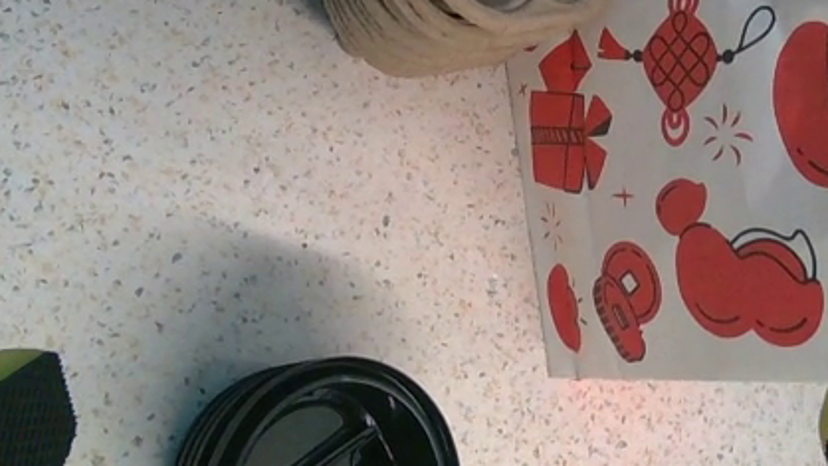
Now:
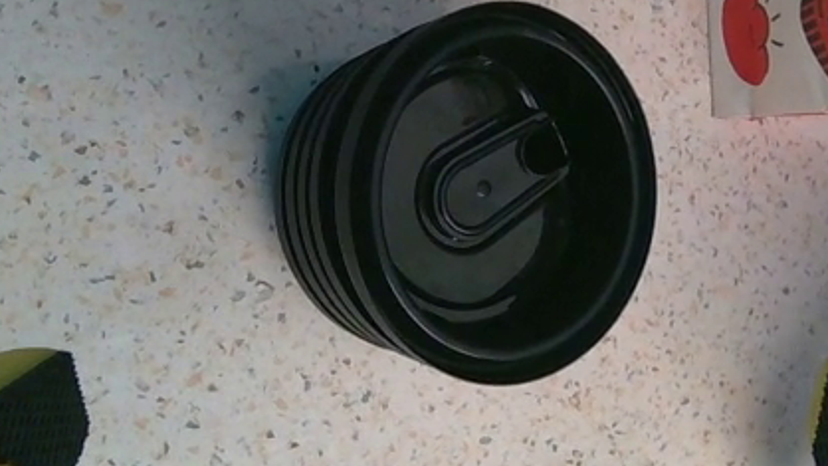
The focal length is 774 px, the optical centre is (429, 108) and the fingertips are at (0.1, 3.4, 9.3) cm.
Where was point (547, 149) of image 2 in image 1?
[375, 458]
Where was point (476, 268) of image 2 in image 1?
out of view
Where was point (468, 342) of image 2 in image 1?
out of view
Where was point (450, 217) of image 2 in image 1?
out of view
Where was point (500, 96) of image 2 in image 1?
[338, 417]
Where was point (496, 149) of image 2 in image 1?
[333, 464]
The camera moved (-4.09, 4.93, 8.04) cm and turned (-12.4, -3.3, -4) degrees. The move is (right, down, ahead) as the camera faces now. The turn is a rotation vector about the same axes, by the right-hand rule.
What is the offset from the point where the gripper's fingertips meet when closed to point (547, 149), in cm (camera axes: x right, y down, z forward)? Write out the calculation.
Match in image 1: (375, 458)
Lens distortion: small
Without the rotation = (375, 458) rotated by (12.4, 3.3, 4) degrees = (405, 268)
Parallax in x = 405 - 547 = -142 px
Pixels from centre = 405 - 429 = -24 px
Depth = (focal length * move right - pixels from centre * move ahead) / parallax = (774 * (-4.09) - (-24) * 8.04) / (-142) = (-3165.66 - (-192.96)) / (-142) = -2972.7 / (-142) = 20.9 cm
Right of the camera = (x - centre x) * depth / focal length = (547 - 429) * 20.9 / 774 = 3.2 cm
Down from the camera = (y - centre y) * depth / focal length = (149 - 108) * 20.9 / 774 = 1.1 cm
From the fingertips = (right, down, depth) - fingertips = (3.2, 1.1, 20.9) - (0.1, 3.4, 9.3) = (3.1, -2.3, 11.6) cm
Is that point where the fingertips would close? no
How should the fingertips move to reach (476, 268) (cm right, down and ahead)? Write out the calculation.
Match in image 1: out of view, so can't triangulate
Estimated depth ~ 20.2 cm
Right of the camera = (x - centre x) * depth / focal length = (476 - 429) * 20.2 / 774 = 1.2 cm
Down from the camera = (y - centre y) * depth / focal length = (268 - 108) * 20.2 / 774 = 4.2 cm
From the fingertips = (right, down, depth) - fingertips = (1.2, 4.2, 20.2) - (0.1, 3.4, 9.3) = (1.1, 0.8, 10.9) cm
Is that point where the fingertips would close? no
